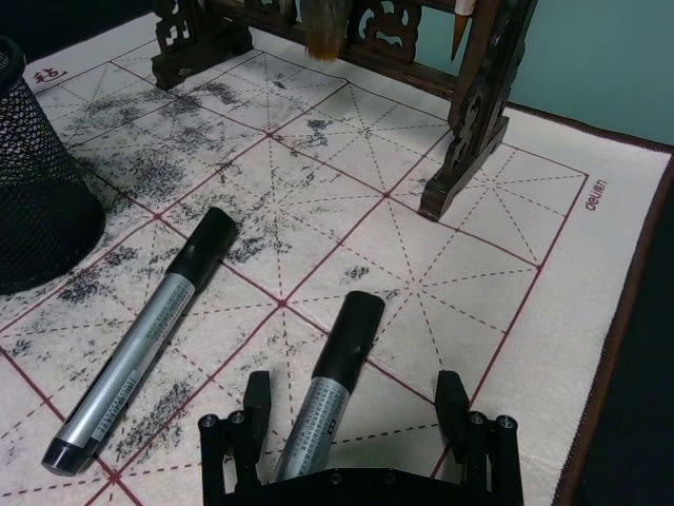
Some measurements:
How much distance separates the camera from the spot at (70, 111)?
It's about 31.6 centimetres away.
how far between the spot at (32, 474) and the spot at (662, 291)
Just about 29.8 centimetres.
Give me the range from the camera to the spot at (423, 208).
The camera is 24.6 centimetres from the spot at (423, 208).
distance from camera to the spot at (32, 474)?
Approximately 15.9 centimetres.
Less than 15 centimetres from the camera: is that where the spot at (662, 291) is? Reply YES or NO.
NO
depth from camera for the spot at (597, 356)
I'd say 19.0 centimetres.
